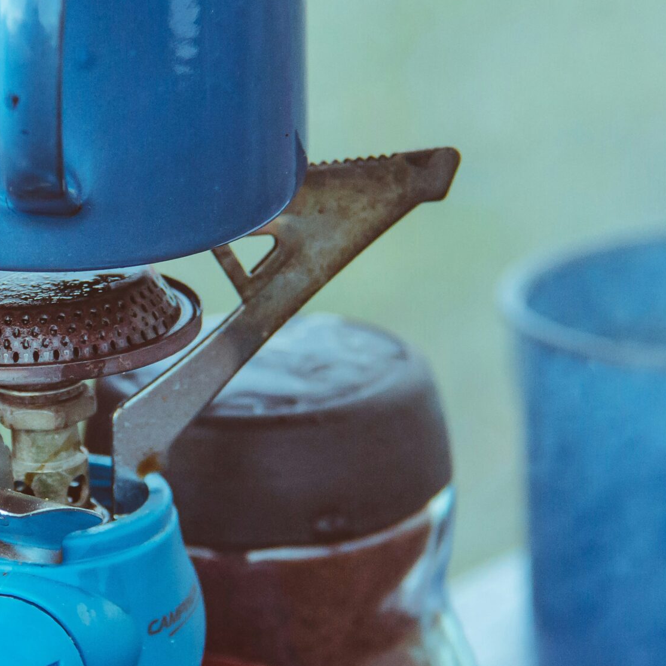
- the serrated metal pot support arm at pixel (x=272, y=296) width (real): 19 mm
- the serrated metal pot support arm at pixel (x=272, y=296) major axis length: 90 mm
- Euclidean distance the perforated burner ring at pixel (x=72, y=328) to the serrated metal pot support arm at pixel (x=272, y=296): 52 mm
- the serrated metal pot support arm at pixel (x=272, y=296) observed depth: 421 mm
